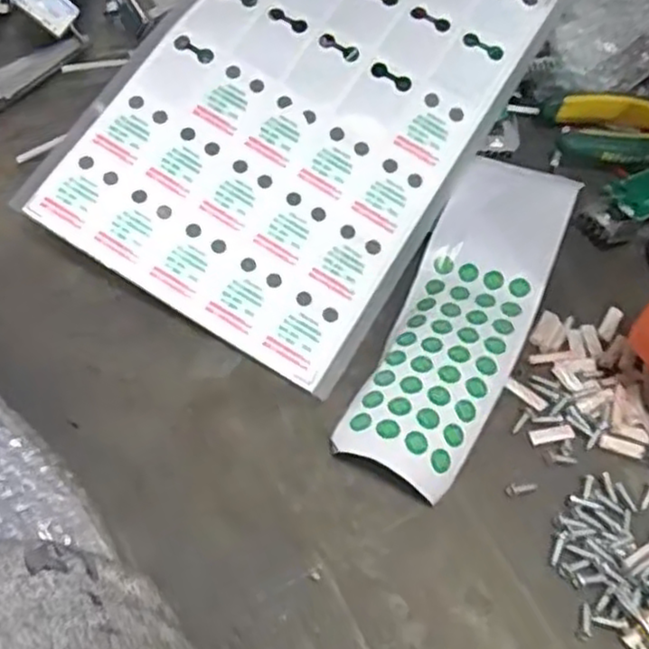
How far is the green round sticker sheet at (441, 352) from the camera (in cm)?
34.8
